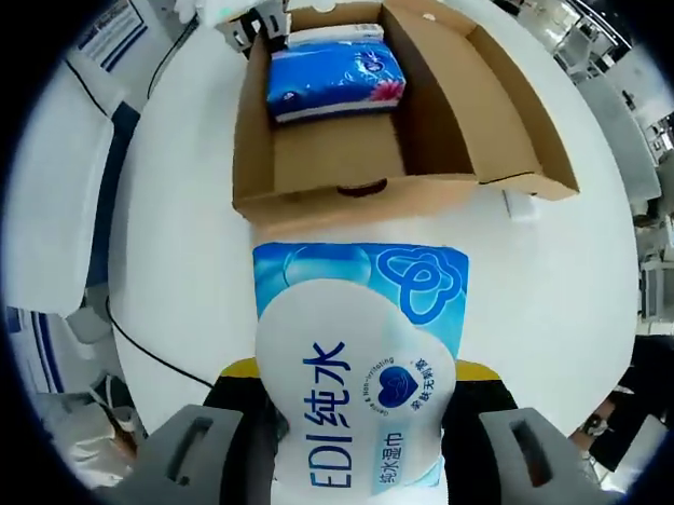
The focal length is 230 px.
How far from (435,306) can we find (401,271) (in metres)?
0.017

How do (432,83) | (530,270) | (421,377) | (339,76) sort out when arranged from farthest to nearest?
(530,270) > (339,76) > (432,83) > (421,377)

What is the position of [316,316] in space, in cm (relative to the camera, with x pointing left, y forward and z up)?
(0.6, 6.8, -2.0)

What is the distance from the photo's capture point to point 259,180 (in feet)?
0.536

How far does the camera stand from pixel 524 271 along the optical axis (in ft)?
0.637

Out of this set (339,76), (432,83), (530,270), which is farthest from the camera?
(530,270)

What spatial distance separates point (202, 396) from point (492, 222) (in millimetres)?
378

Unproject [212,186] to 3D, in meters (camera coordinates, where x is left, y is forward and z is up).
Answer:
(0.137, 0.216, 0.073)

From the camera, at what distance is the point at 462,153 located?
0.126 meters

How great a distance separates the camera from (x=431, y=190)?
129mm

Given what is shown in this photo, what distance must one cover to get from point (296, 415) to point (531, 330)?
27.6 cm

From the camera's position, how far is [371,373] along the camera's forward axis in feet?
0.207

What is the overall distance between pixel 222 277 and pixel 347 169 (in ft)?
0.528

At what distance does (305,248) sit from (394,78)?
0.642ft

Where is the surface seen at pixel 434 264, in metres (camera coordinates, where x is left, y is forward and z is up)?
(-0.032, 0.071, -0.004)

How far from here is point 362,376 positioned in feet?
0.208

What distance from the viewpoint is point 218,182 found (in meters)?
0.216

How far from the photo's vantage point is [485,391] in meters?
0.059

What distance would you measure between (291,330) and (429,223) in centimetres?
17.8

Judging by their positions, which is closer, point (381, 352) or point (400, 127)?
point (381, 352)

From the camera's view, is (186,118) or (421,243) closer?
(421,243)

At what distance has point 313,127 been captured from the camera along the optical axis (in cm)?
21.7

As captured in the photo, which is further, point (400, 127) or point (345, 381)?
point (400, 127)
